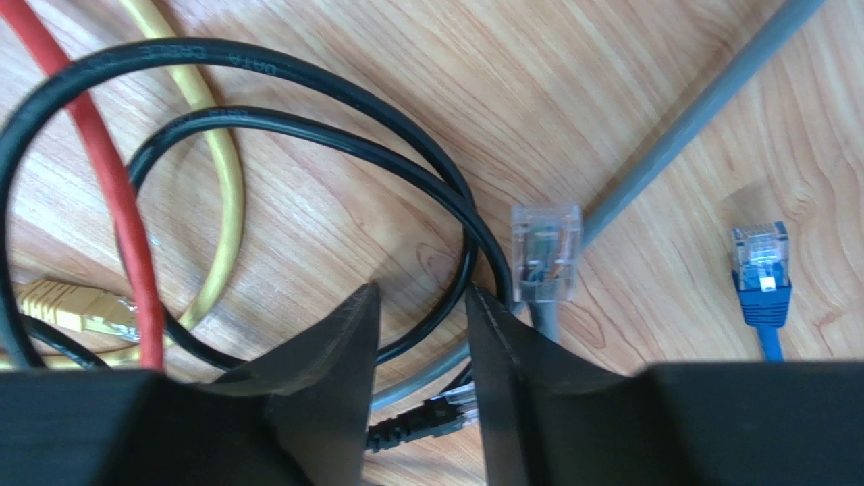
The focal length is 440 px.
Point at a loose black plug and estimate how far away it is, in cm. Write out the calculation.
Pixel: (422, 427)
Endpoints: (416, 406), (430, 436)
Span in the image = √((430 - 416)² + (436 - 406)²) = 33 px
True span ≈ 1.3 cm
Distance = focal length · true span / span in the image = 440 · 1.3 / 33 = 17.3 cm
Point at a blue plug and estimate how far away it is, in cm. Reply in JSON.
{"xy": [761, 268], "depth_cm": 12.7}
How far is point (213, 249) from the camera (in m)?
0.144
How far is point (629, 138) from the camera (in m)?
0.118
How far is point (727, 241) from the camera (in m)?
0.136
